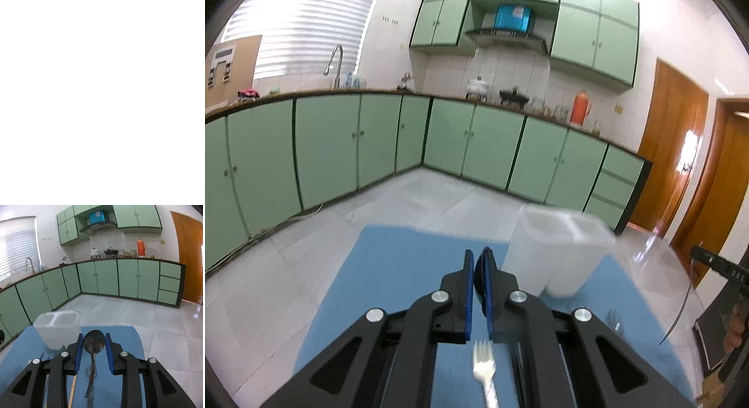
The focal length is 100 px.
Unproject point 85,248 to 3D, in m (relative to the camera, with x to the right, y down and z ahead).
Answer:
(-0.399, -1.573, 2.225)

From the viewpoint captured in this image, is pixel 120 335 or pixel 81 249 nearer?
pixel 120 335

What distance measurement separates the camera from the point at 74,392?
0.548ft

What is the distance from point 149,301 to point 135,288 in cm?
33.3

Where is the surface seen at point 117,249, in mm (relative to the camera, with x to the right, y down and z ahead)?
(374, -1295, 1892)

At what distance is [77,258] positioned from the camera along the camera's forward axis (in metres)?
2.494

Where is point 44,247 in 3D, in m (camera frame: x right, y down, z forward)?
(-1.284, -1.406, 1.610)

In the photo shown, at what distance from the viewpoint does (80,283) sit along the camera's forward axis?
2.162 metres

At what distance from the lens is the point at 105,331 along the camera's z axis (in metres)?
0.382

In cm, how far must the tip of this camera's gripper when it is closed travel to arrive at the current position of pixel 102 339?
1.6

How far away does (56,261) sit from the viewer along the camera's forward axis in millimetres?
2022

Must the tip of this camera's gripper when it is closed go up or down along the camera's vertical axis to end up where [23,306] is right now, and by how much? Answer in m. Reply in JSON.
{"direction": "up", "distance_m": 0.064}

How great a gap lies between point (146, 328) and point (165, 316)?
0.453m

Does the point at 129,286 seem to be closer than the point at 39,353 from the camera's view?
No

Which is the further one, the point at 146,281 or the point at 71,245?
the point at 71,245

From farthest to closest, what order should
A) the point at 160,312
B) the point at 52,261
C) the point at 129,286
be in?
the point at 52,261 > the point at 129,286 > the point at 160,312

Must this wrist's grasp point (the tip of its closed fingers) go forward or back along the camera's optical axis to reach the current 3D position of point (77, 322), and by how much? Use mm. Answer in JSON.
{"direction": "forward", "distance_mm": 137}

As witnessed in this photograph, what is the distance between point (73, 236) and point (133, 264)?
152.2 cm

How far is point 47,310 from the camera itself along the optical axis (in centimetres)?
149.7

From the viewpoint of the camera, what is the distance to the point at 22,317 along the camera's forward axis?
1.091 m

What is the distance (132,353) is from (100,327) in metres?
0.180

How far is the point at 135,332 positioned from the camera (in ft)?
1.210

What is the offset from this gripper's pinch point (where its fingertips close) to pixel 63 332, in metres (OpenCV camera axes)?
(-0.096, 0.030, 0.119)

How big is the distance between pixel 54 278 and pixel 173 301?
2.139 meters

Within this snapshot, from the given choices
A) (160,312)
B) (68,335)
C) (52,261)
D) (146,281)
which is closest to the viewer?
(68,335)

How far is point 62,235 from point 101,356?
105.71 inches

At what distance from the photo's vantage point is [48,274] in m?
1.394
